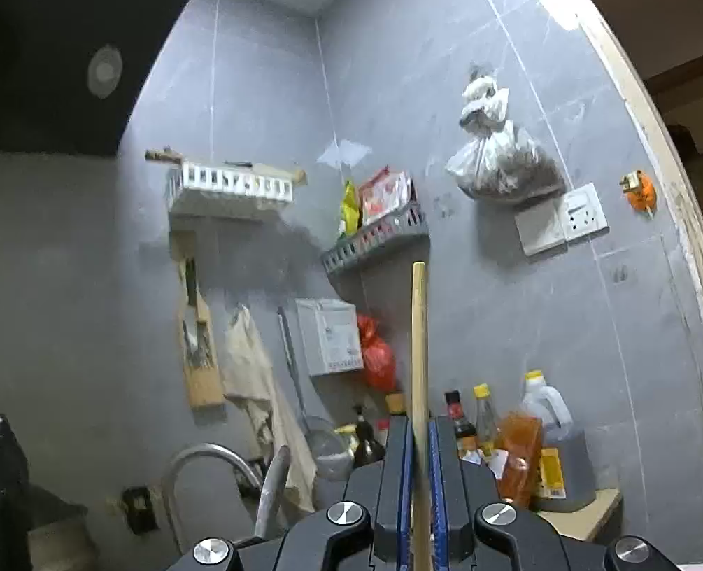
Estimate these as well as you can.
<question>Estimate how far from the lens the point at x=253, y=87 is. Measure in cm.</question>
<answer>107.1 cm</answer>
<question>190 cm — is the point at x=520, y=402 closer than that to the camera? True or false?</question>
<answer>true</answer>
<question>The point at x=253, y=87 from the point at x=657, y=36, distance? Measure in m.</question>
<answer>1.817 m</answer>
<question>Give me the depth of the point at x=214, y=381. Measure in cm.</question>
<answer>77.1 cm</answer>
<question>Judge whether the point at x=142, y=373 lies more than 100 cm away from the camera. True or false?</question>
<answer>false</answer>
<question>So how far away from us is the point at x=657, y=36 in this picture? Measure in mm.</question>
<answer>1390 mm</answer>
